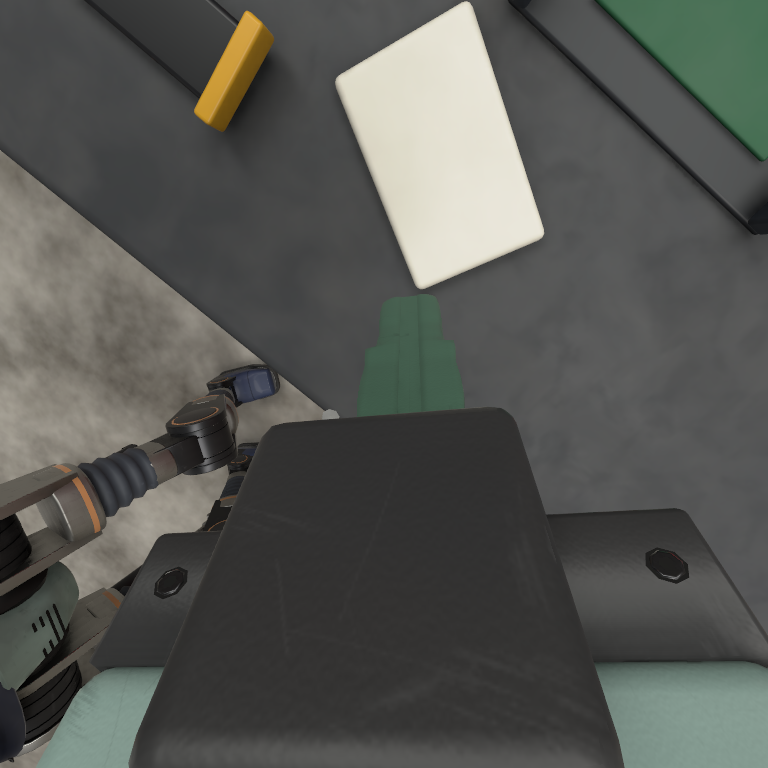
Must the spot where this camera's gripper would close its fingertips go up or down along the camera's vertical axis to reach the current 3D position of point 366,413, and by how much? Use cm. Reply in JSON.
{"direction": "down", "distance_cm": 3.4}

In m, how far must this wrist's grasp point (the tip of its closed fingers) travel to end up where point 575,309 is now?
0.110

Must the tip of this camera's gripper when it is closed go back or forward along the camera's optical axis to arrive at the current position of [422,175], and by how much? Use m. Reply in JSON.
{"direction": "forward", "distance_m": 0.044}

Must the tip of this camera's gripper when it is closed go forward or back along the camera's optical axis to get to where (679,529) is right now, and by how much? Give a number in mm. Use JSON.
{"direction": "back", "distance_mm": 109}

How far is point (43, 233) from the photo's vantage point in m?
1.244

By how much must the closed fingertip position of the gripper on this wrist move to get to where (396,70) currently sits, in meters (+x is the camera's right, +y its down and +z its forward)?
(-0.005, -0.120, 0.032)

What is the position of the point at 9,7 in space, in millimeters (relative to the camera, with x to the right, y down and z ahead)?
(-196, -197, 222)

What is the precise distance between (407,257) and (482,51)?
95 millimetres

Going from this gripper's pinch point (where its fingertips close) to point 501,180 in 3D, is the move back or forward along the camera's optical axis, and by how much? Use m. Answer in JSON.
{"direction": "forward", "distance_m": 0.040}

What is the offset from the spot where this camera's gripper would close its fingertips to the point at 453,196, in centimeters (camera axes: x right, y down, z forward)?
(2.4, -6.6, 4.5)

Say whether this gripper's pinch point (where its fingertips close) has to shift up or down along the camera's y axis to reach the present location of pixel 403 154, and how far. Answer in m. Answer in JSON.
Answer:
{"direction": "up", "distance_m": 0.086}

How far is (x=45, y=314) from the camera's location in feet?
4.348

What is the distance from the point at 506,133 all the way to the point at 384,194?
6.3cm

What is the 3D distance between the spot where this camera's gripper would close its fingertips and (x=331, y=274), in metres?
0.091

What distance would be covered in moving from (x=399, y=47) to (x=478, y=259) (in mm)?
103

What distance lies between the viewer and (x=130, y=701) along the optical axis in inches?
1.91

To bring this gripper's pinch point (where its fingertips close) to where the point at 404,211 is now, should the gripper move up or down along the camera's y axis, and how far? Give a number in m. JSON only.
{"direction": "up", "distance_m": 0.061}

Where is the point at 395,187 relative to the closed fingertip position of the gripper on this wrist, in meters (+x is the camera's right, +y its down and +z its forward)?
(-0.005, -0.072, 0.047)

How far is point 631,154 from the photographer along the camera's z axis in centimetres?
20.2

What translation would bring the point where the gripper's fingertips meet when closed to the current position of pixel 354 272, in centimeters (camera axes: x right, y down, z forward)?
(-2.7, -3.6, 7.1)
